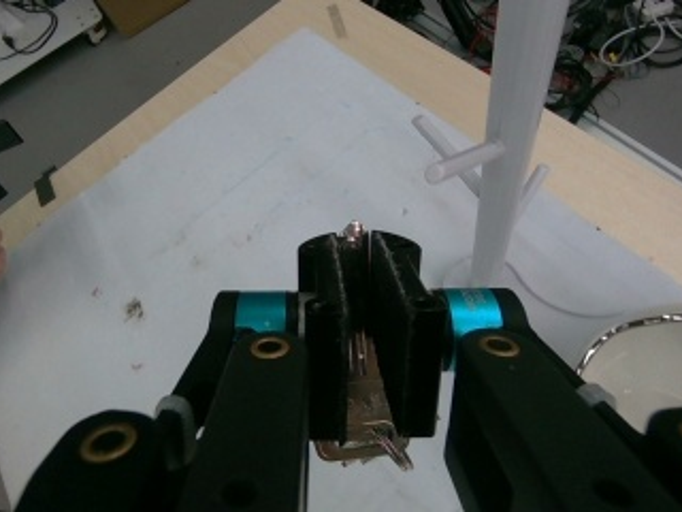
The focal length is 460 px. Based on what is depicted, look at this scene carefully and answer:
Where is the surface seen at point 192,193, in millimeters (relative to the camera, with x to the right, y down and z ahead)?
(-153, -65, 469)

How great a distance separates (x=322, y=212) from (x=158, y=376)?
204mm

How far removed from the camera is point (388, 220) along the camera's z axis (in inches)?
16.07

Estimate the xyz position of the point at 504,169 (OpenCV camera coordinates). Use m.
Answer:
(0.070, -0.037, 0.206)

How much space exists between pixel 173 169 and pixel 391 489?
1.224 ft

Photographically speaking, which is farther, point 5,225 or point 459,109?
point 5,225

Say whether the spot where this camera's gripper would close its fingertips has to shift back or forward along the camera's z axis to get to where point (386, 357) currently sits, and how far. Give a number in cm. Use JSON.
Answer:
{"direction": "back", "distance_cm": 1.9}

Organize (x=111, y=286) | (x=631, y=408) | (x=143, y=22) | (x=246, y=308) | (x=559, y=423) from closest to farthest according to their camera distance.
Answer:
(x=559, y=423)
(x=246, y=308)
(x=631, y=408)
(x=111, y=286)
(x=143, y=22)

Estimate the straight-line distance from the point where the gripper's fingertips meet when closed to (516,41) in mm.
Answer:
101

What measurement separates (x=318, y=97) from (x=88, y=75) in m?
1.627

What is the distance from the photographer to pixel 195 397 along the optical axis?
0.071 metres

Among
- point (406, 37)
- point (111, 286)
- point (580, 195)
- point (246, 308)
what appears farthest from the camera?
point (406, 37)

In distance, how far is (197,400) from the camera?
7.1 cm

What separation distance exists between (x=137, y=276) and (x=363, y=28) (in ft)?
1.237

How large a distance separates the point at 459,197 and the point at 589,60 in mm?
1095

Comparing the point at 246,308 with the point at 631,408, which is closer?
the point at 246,308

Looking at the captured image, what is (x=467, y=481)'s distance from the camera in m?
0.073

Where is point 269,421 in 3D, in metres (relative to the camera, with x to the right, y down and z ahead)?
(-0.009, 0.020, 0.055)

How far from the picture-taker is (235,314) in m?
0.087

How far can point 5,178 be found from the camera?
1.546 m

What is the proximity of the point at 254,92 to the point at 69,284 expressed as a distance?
11.24 inches

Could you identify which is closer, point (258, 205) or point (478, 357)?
point (478, 357)

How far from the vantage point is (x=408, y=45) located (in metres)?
0.517

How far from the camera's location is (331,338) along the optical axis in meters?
0.078

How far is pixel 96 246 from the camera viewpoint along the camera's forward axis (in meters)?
0.465

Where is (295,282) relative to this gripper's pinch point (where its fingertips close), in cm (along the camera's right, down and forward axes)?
(-4.1, 1.7, 28.8)

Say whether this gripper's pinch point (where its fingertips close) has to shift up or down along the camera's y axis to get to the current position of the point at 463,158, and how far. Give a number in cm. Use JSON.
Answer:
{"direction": "up", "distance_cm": 4.2}
